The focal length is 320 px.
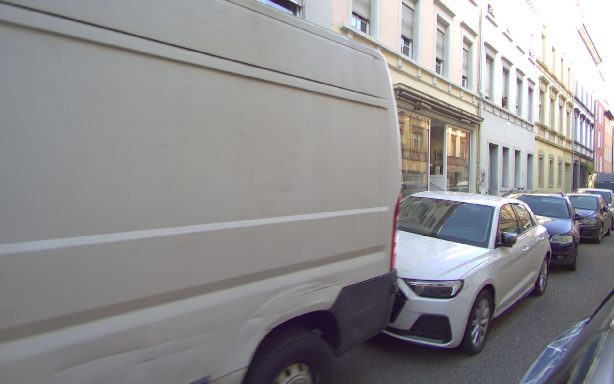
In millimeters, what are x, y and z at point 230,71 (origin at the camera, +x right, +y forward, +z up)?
(-285, 1249, 442)

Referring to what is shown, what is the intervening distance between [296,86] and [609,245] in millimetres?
11195

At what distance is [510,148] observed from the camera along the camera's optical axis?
15.7m

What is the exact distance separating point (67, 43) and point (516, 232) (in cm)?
452

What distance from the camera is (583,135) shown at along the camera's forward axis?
28430mm

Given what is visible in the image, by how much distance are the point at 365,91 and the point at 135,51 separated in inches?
44.2

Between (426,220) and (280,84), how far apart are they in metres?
3.13

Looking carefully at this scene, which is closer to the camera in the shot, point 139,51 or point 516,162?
point 139,51

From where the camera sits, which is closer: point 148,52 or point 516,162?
point 148,52

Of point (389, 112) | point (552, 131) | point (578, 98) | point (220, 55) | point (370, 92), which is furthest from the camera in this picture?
point (578, 98)

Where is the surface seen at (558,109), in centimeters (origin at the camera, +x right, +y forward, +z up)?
(1797, 2228, 529)

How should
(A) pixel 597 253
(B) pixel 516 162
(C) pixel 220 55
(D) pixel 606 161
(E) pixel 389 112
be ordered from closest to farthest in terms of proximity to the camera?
(C) pixel 220 55
(E) pixel 389 112
(A) pixel 597 253
(B) pixel 516 162
(D) pixel 606 161

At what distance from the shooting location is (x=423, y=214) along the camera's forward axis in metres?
4.05

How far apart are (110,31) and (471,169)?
13899 millimetres

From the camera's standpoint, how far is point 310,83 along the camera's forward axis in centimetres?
152

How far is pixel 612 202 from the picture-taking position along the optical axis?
11276 millimetres

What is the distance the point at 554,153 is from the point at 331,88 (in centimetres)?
2611

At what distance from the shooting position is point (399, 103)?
7.76 ft

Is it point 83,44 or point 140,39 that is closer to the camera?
point 83,44

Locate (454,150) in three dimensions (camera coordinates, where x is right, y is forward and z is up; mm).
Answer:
(6579, 13798, 1569)

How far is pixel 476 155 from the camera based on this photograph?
1291 centimetres

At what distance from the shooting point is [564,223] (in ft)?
20.2

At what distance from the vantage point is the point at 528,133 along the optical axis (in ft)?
57.6
